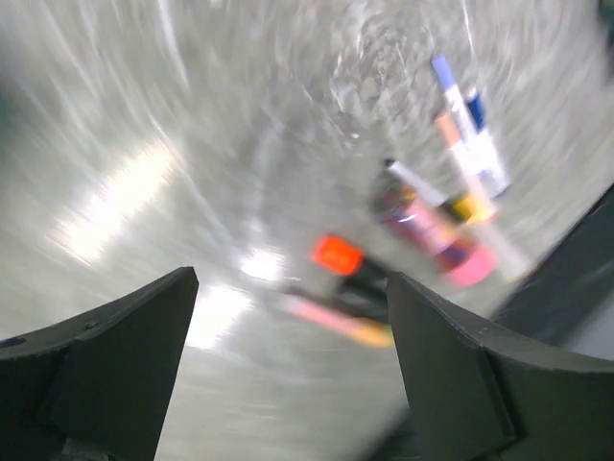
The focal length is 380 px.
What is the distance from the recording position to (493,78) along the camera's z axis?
358mm

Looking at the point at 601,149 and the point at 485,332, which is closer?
the point at 485,332

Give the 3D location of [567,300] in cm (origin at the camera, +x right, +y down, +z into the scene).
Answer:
(30.2, 7.7, 42.8)

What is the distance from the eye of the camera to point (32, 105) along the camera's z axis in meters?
0.276

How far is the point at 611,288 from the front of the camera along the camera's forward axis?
0.442 metres

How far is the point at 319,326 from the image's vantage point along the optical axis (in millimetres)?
366

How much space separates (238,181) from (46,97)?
0.154 m

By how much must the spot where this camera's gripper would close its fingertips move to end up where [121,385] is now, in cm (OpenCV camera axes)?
(-3.9, 1.9, -5.9)

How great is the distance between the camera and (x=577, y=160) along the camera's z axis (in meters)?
0.399

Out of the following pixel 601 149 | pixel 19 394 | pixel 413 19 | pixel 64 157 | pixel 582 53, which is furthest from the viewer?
pixel 601 149

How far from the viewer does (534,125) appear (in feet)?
1.243

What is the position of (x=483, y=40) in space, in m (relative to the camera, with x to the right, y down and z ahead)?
(0.166, -0.180, 0.348)

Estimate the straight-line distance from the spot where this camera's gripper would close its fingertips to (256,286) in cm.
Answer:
20.0

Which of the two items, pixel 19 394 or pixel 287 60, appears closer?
pixel 19 394

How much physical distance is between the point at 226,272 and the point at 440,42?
28.4 cm

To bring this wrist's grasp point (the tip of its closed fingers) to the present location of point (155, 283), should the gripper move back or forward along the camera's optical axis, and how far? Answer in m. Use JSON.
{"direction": "back", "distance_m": 0.026}

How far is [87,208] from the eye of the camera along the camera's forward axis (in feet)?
0.979

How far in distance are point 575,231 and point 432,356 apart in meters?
0.419

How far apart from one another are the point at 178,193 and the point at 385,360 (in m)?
0.263

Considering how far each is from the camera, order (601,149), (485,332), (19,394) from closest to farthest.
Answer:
(19,394)
(485,332)
(601,149)

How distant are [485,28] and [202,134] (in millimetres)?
279

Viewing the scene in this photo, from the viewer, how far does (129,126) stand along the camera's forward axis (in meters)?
0.294

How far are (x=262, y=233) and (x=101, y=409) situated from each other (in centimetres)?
25.6

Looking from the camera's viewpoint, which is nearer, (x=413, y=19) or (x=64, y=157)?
(x=64, y=157)

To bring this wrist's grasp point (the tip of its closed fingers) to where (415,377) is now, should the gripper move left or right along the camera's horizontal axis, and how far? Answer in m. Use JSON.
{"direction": "right", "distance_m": 0.039}

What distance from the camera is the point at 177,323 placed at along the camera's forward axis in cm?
12.9

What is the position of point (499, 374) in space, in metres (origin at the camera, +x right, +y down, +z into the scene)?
(0.033, 0.024, 0.064)
